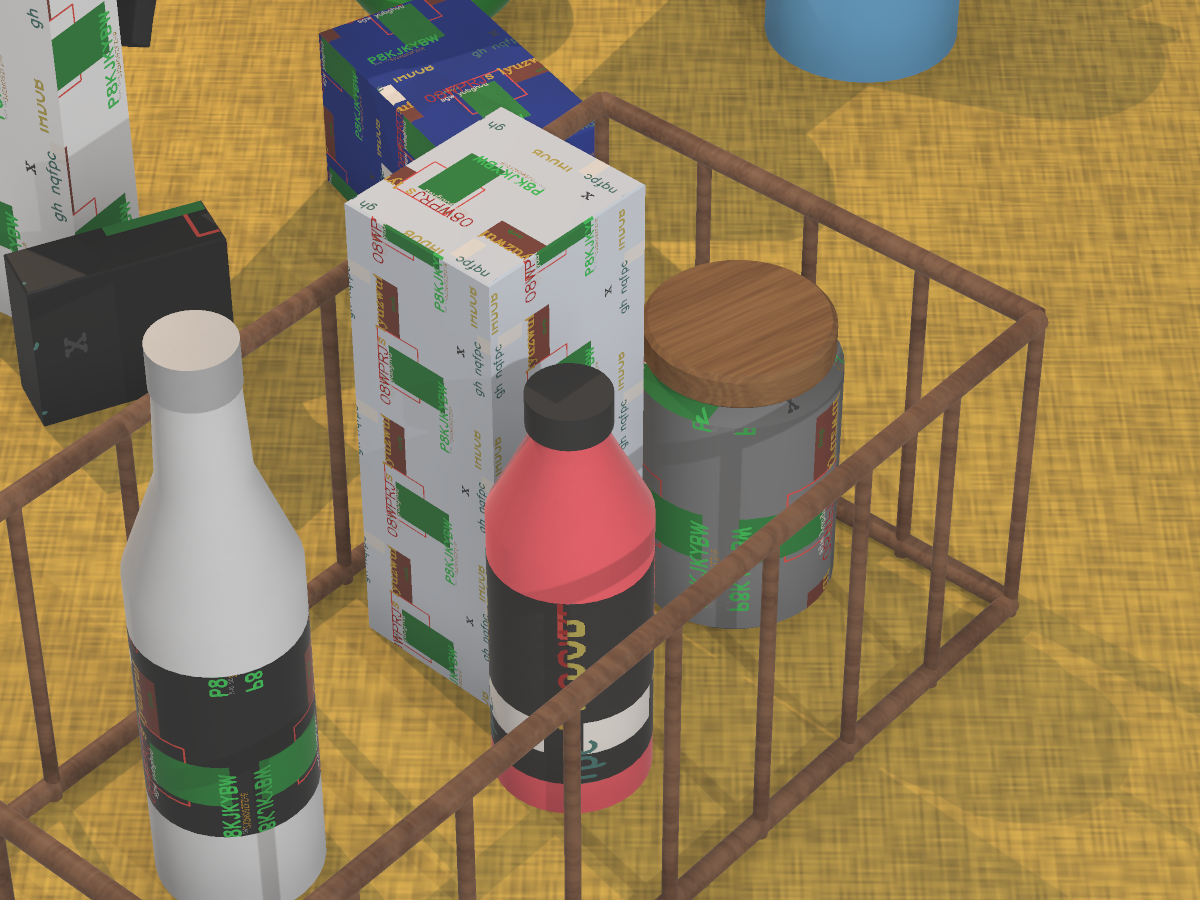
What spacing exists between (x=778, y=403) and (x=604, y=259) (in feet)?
0.30

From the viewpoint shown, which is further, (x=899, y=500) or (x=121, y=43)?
(x=121, y=43)

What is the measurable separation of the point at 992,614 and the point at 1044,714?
47 mm

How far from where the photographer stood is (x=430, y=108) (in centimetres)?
146.1

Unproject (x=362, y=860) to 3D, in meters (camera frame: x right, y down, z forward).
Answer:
(-0.070, 0.121, 1.055)

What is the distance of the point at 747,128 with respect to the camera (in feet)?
5.20

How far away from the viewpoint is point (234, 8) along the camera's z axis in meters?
1.66

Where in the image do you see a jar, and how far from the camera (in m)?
(740, 428), 1.269 m

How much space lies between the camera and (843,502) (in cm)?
138.0

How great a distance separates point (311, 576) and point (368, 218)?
0.669 ft

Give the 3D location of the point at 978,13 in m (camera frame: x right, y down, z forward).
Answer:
(0.175, -0.201, 1.653)

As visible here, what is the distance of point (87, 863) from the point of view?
1056 mm

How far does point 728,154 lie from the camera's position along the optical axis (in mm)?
1323

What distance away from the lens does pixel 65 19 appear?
1368mm

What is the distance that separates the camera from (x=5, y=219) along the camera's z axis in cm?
144.6

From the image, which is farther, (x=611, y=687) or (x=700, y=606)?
(x=611, y=687)

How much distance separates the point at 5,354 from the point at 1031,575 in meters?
0.43

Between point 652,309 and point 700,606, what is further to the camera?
point 652,309
